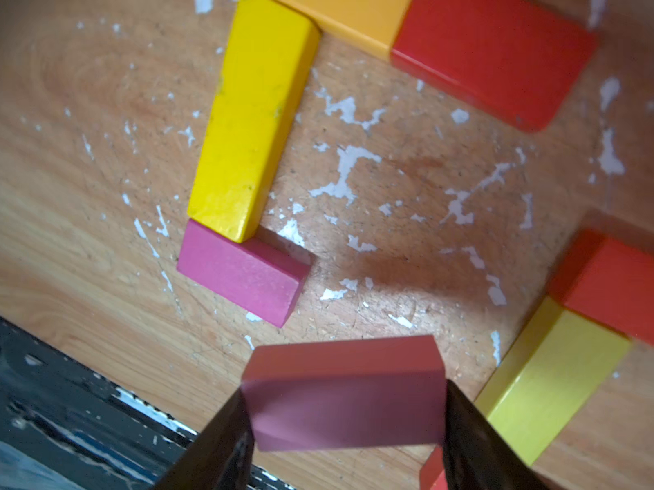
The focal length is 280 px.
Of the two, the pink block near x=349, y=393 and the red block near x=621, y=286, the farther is the red block.
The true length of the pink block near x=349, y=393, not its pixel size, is 6.0 centimetres.
